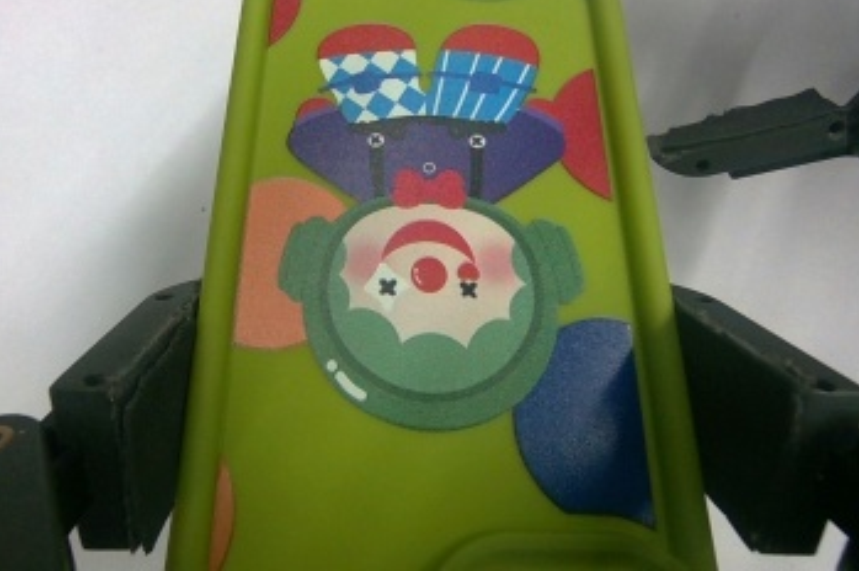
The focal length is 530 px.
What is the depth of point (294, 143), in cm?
8.2
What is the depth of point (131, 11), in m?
0.20
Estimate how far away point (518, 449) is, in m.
0.07
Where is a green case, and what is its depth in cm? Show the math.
Location: (439, 427)
Edges: (205, 275), (665, 275)
Size in pixels = 665 - 205 = 460 px
Actual size: about 6.4 cm
Distance from the camera = focal length * actual size / size in pixels = 530 * 6.4 / 460 = 7.4 cm
